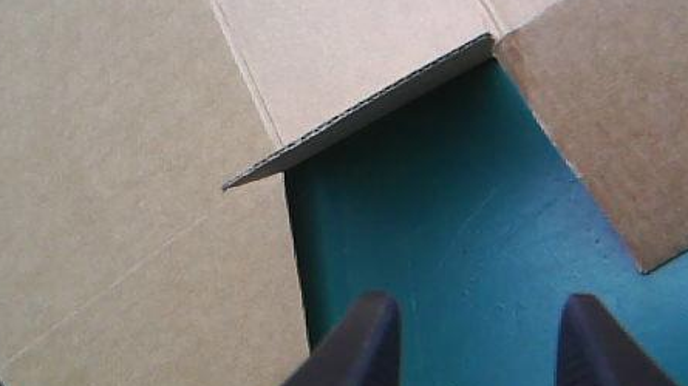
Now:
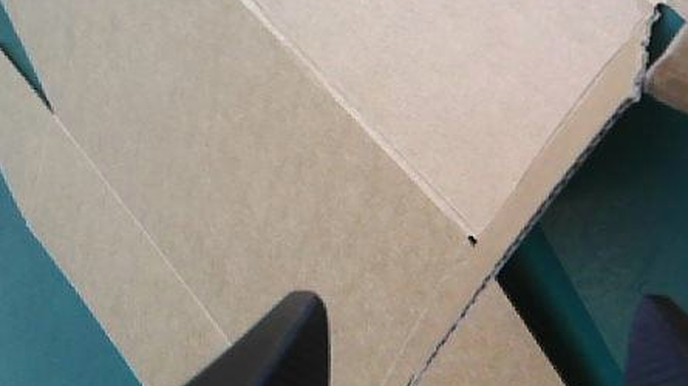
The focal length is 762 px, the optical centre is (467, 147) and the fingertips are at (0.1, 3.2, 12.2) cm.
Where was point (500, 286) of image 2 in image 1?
[286, 197]
